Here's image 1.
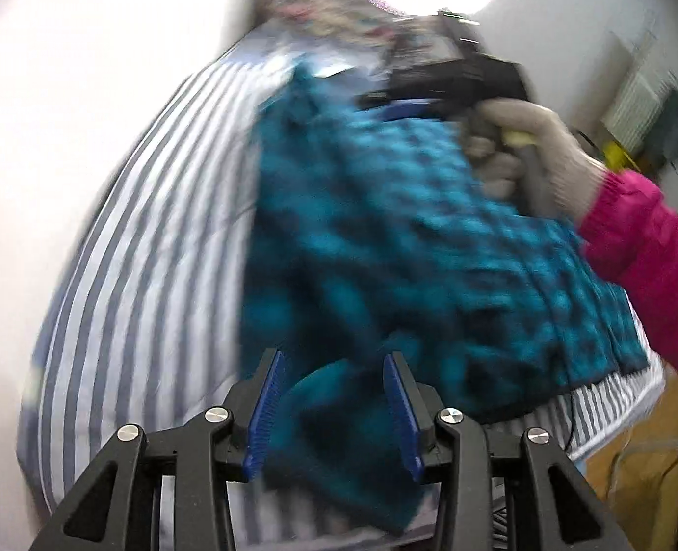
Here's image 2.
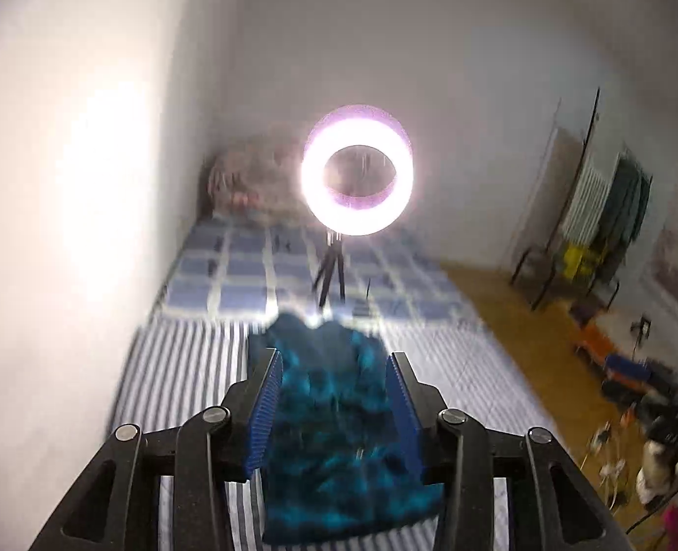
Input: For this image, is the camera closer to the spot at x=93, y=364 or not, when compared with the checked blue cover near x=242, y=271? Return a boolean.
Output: True
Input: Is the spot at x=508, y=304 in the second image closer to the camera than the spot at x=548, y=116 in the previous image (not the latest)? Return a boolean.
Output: False
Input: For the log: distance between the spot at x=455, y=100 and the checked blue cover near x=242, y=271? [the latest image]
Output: About 167.3cm.
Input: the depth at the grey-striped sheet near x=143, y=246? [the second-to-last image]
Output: About 22.3cm.
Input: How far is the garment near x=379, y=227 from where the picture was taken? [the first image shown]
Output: About 29.0cm.
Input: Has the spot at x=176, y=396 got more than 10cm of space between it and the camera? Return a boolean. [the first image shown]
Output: True
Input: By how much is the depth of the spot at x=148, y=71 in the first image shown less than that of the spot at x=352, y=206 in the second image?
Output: 46.2cm.
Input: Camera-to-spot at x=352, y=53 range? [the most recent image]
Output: About 135.2cm.
